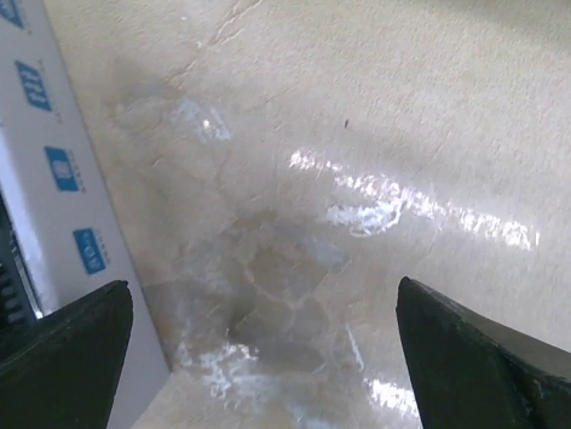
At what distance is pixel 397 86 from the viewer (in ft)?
0.612

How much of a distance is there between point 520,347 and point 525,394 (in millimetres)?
16

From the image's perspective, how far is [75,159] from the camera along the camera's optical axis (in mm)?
172

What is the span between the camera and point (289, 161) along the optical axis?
0.189 meters

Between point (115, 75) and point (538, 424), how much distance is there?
0.593ft

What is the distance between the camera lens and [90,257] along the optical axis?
0.521 feet

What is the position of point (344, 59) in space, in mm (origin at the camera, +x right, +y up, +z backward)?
(22, 59, -187)

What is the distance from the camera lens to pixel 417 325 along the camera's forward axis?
12.8 centimetres

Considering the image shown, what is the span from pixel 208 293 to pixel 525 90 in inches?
5.75

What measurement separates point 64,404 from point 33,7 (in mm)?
150

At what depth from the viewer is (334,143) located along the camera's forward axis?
18.8cm

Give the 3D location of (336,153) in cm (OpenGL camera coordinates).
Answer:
(2.0, 2.4, -18.8)

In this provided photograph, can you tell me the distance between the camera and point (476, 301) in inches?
7.43

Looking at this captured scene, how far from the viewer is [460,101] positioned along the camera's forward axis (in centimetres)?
18.6

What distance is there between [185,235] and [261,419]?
0.082 m

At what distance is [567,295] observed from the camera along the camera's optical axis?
18.8 cm

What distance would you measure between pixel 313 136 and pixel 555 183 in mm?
95

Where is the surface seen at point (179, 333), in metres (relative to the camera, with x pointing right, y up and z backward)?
(-0.044, -0.049, -0.192)
